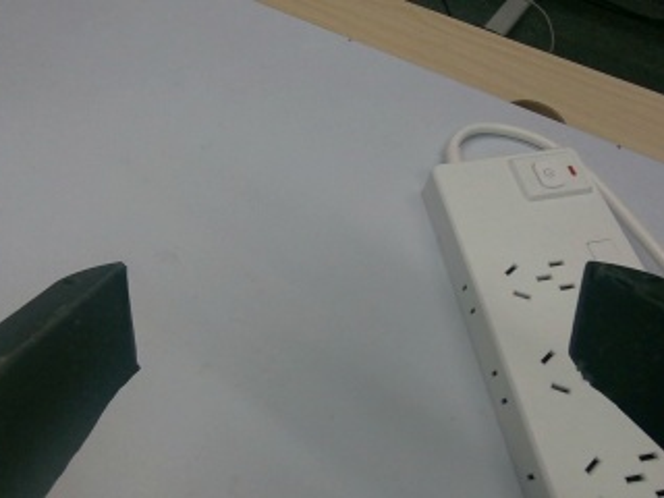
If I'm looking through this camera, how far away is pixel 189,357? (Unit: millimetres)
219 millimeters.

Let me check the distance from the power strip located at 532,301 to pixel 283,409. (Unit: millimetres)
127 millimeters.

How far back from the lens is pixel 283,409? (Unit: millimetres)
210 millimeters.

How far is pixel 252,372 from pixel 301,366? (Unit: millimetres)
24 millimeters.

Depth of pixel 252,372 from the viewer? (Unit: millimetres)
218 millimeters.

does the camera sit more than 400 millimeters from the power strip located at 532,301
Nope.

